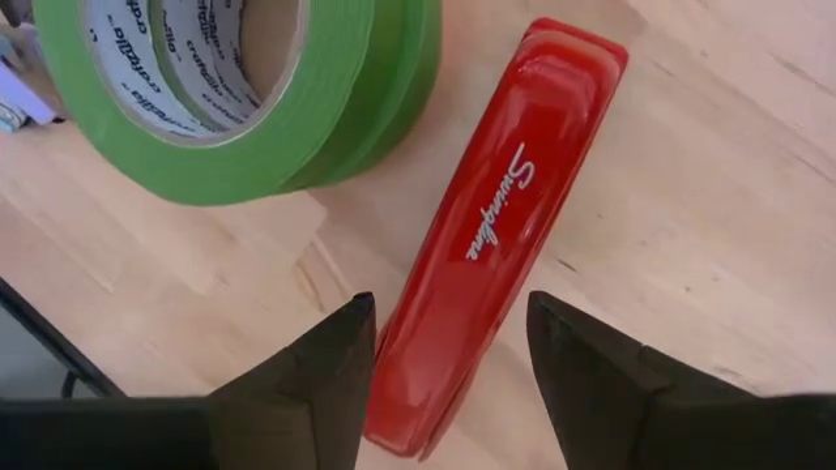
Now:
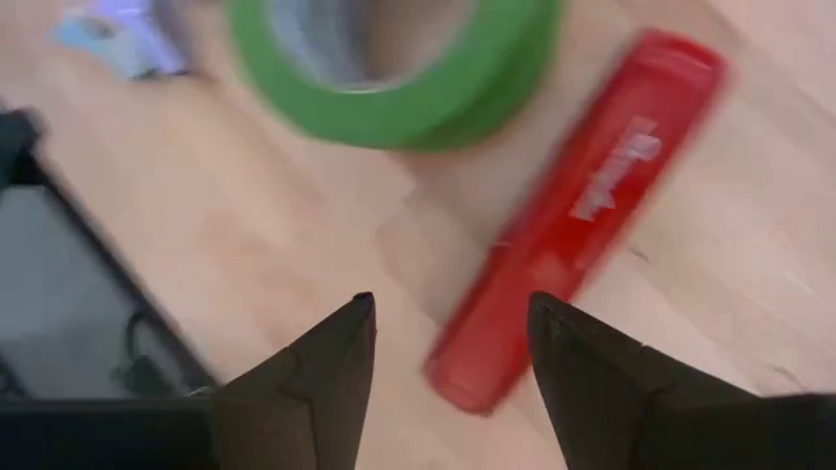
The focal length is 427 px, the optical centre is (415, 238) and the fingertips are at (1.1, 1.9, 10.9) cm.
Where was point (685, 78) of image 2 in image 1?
[563, 90]
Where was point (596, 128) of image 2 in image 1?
[477, 152]
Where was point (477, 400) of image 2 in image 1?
[408, 442]
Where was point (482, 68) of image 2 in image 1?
[333, 104]
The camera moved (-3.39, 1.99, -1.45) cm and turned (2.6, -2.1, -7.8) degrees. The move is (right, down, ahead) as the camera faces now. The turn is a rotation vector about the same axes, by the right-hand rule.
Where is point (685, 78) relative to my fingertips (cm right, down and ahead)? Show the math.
Same point in image 1: (563, 90)
Lens distortion: small
Corrected for the turn = (563, 90) rotated by (-2.6, 2.1, 7.8) degrees = (596, 132)
Disparity in x = 596 - 685 = -89 px
Pixels from centre = 596 - 415 = 181 px
Depth = (focal length * move right - pixels from centre * move ahead) / disparity = (427 * (-3.39) - 181 * (-1.45)) / (-89) = (-1447.53 - (-262.45)) / (-89) = -1185.08 / (-89) = 13.3 cm
Right of the camera = (x - centre x) * depth / focal length = (685 - 415) * 13.3 / 427 = 8.4 cm
Down from the camera = (y - centre y) * depth / focal length = (78 - 238) * 13.3 / 427 = -5.0 cm
From the fingertips = (right, down, depth) - fingertips = (8.4, -5.0, 13.3) - (1.1, 1.9, 10.9) = (7.3, -6.9, 2.4) cm
Would the fingertips close on that exact spot? no
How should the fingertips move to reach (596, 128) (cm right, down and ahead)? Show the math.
Same point in image 1: (477, 152)
Lens distortion: small
Corrected for the turn = (477, 152) rotated by (-2.6, 2.1, 7.8) degrees = (502, 182)
Disparity in x = 502 - 596 = -94 px
Pixels from centre = 502 - 415 = 87 px
Depth = (focal length * move right - pixels from centre * move ahead) / disparity = (427 * (-3.39) - 87 * (-1.45)) / (-94) = (-1447.53 - (-126.15)) / (-94) = -1321.38 / (-94) = 14.1 cm
Right of the camera = (x - centre x) * depth / focal length = (596 - 415) * 14.1 / 427 = 6.0 cm
Down from the camera = (y - centre y) * depth / focal length = (128 - 238) * 14.1 / 427 = -3.6 cm
From the fingertips = (right, down, depth) - fingertips = (6.0, -3.6, 14.1) - (1.1, 1.9, 10.9) = (4.9, -5.5, 3.2) cm
Would the fingertips close on that exact spot? no
